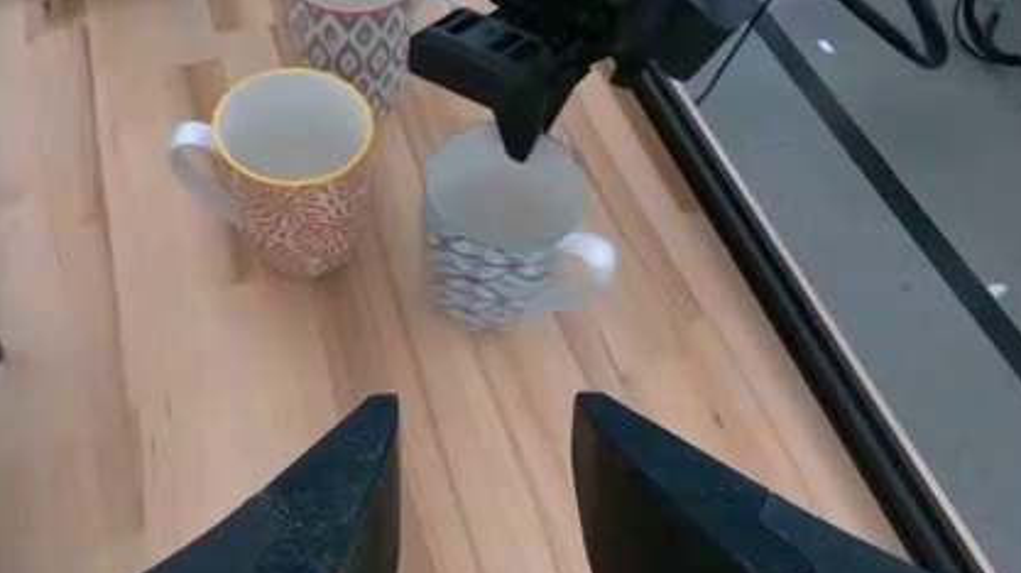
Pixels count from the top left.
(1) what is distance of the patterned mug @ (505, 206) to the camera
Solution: The patterned mug @ (505, 206) sits about 40.4cm away.
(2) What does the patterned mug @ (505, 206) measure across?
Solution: Somewhere near 8.4cm.
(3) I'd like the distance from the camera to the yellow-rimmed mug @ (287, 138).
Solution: Approximately 45.2cm.
